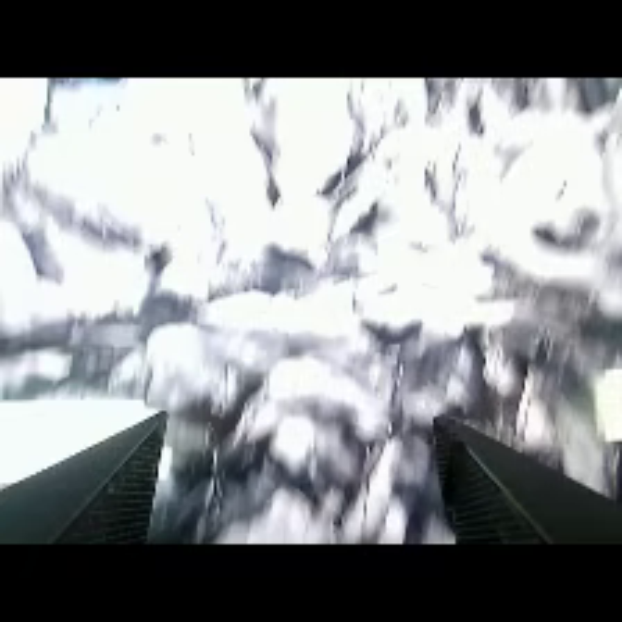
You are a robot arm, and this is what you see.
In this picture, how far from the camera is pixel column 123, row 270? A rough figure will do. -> 33 cm
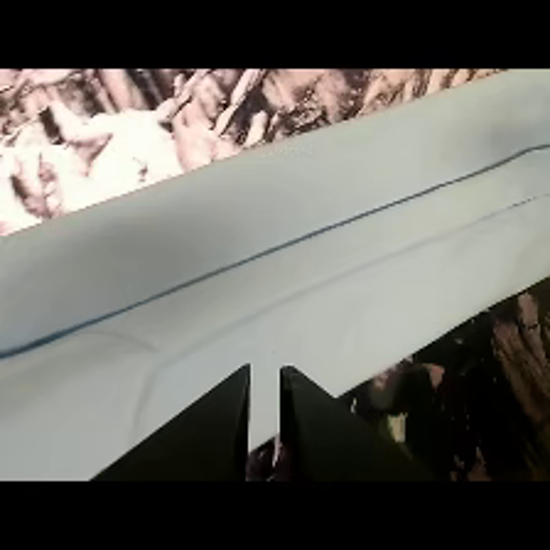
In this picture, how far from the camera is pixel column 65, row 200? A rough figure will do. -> 34 cm
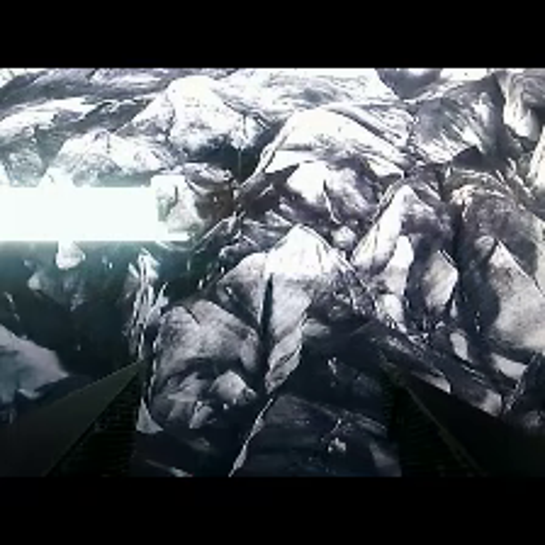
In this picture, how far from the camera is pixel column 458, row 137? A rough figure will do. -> 31 cm
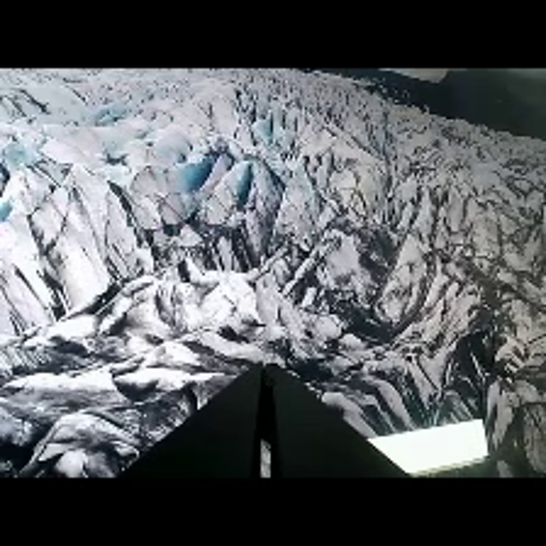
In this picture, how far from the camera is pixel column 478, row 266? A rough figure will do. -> 71 cm
